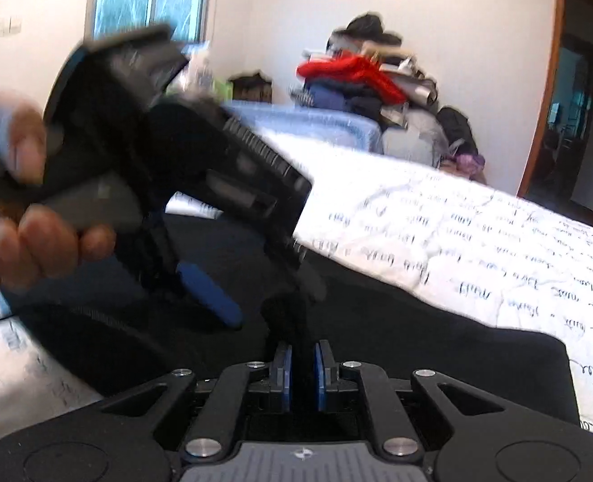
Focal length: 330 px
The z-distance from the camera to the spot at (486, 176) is 86.4 in.
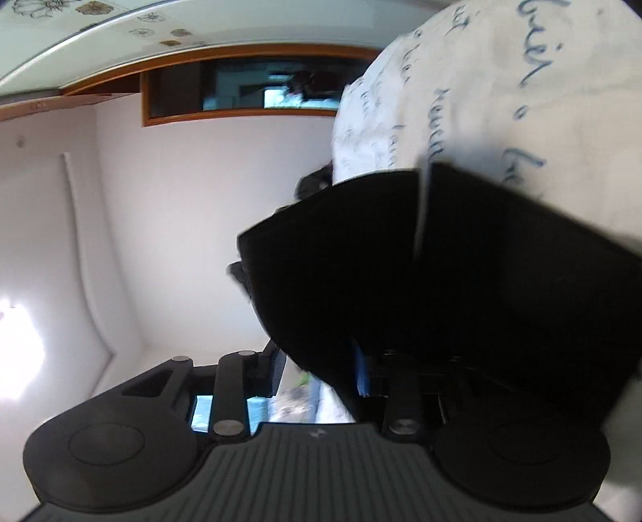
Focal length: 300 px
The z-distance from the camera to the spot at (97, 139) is 85.0 in.
